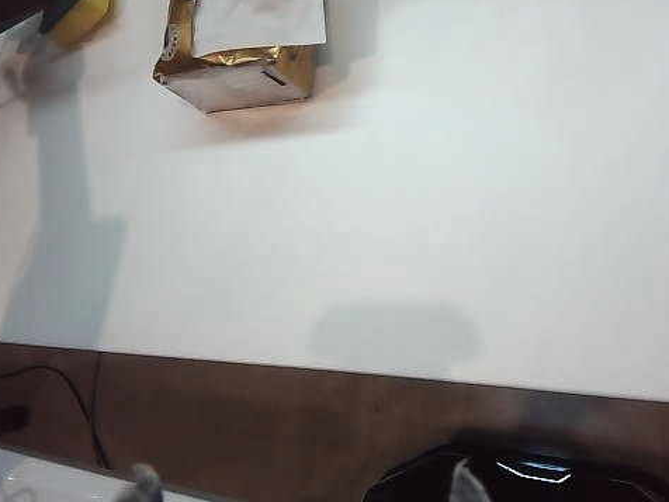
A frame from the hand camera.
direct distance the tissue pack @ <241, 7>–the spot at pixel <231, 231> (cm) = 14.6
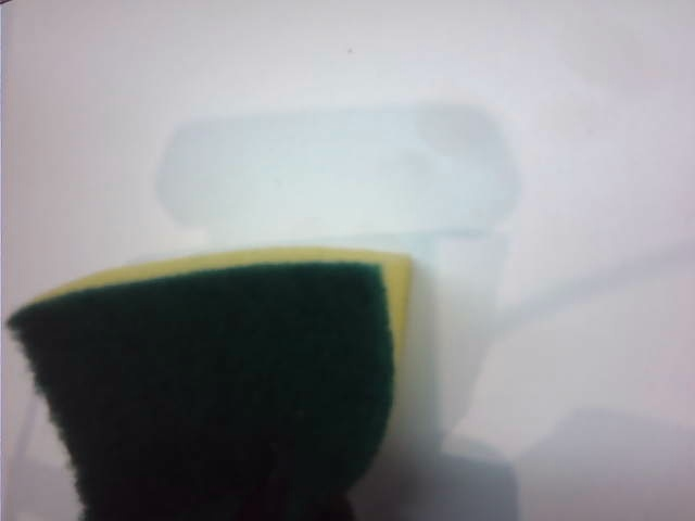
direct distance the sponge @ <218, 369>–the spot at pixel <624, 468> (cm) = 7.2
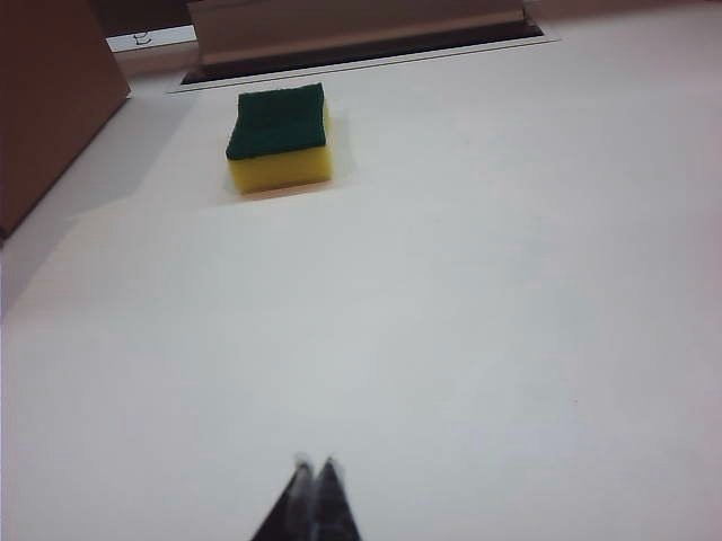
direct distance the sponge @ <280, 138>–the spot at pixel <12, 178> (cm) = 19.4
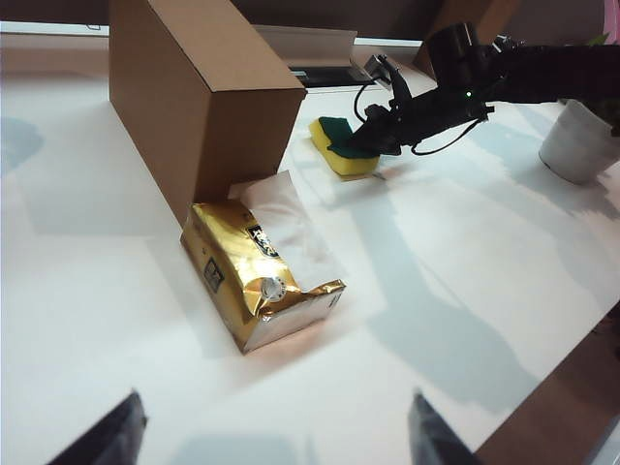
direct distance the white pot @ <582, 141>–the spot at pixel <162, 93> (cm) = 76.7
